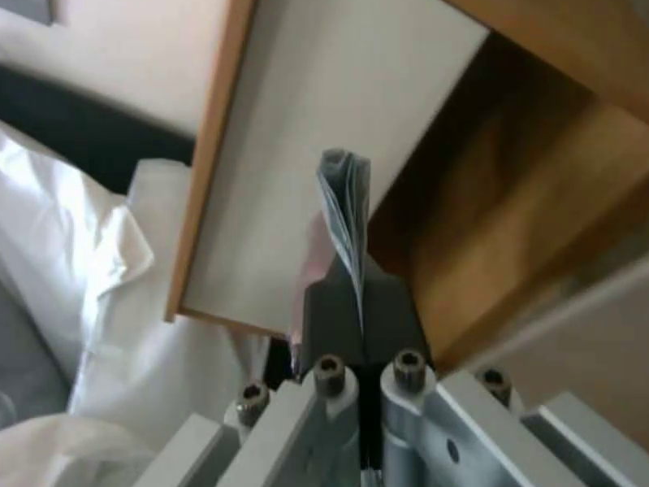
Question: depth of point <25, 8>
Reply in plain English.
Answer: Relative to the camera, point <25, 8> sits at a depth of 23 in.

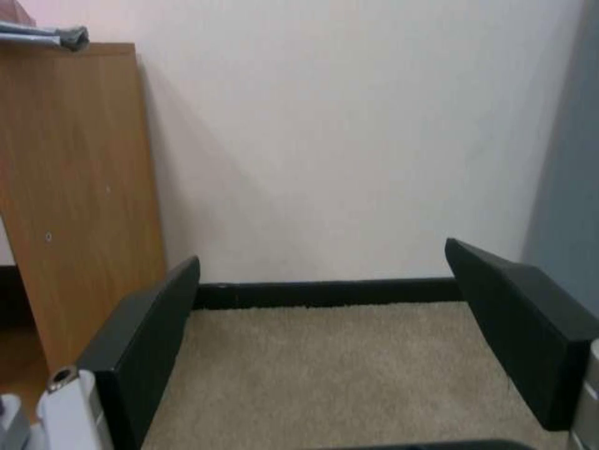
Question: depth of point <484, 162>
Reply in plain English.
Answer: Relative to the camera, point <484, 162> sits at a depth of 26 in.

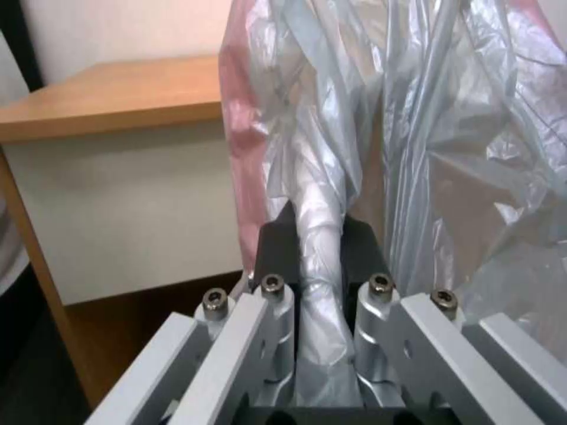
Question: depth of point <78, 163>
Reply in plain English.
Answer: Relative to the camera, point <78, 163> sits at a depth of 11 in.

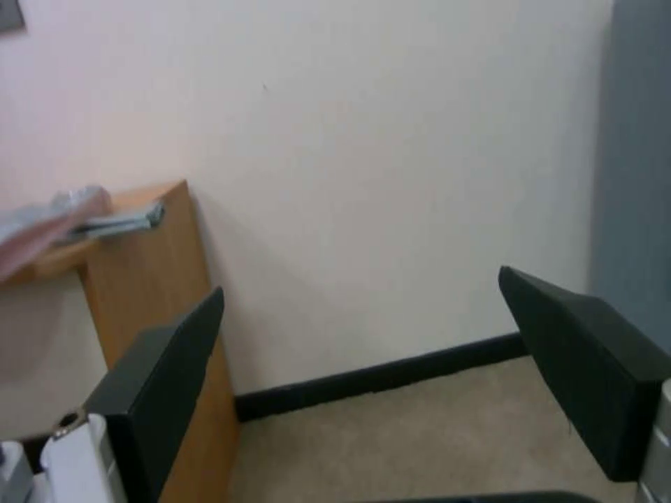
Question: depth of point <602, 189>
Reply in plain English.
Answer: Relative to the camera, point <602, 189> sits at a depth of 26 in.

